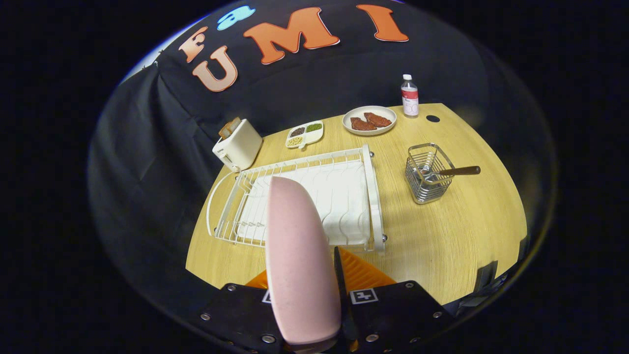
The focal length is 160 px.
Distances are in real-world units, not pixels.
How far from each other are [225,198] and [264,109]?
509 mm

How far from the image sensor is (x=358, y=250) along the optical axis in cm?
27.7

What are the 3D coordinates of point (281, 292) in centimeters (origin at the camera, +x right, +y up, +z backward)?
(-1.8, -6.1, -5.9)

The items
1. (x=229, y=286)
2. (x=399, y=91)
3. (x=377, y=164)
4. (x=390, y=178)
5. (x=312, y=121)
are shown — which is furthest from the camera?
(x=312, y=121)

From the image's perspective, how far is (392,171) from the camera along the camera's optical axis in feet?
1.194

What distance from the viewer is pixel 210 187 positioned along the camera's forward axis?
0.871 meters

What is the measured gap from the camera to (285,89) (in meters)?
0.578

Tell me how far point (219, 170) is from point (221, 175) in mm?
324

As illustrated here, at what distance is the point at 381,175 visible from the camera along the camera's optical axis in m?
0.369

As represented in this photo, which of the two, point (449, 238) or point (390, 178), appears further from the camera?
point (390, 178)

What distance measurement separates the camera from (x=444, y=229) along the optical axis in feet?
0.768

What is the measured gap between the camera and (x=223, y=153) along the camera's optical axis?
1.595 feet

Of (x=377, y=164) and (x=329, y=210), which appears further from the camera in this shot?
(x=377, y=164)

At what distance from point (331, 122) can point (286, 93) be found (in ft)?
0.870

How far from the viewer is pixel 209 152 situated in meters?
0.811

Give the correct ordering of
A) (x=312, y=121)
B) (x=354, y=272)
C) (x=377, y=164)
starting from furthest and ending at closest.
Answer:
(x=312, y=121) > (x=377, y=164) > (x=354, y=272)

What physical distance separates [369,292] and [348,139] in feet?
1.613

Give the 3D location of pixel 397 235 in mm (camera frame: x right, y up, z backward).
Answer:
(152, -115, -271)

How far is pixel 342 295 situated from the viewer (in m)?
0.070

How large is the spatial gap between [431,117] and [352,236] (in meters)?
0.544

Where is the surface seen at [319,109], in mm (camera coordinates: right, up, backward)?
(1, 387, -663)

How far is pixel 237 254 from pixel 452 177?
0.525 metres

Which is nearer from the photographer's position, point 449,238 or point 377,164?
point 449,238
